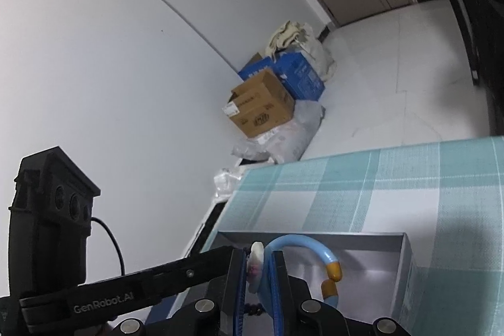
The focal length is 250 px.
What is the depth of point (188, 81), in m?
1.039
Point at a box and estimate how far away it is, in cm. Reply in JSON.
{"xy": [261, 105], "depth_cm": 102.0}
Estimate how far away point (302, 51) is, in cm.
118.0
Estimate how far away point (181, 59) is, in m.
1.005
